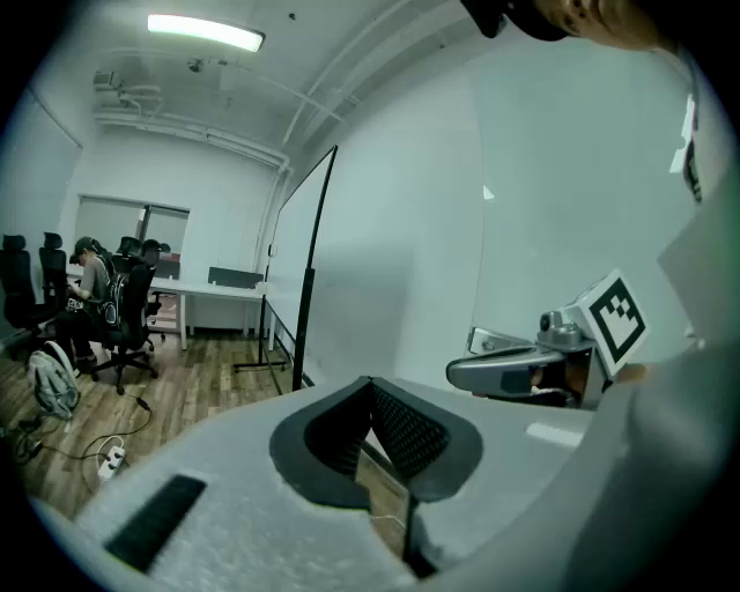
Operator: At which pixel can you see a whiteboard, and how far away, in inches?
Robot: (295, 238), 34 in
Operator: Camera-to-point (278, 264) range? (in inches) Roughly is fine. Digits only.
Robot: 46
Operator: Distance between point (298, 340) and point (305, 204) please
(in inches) Roughly is fine. Digits only.
Robot: 27
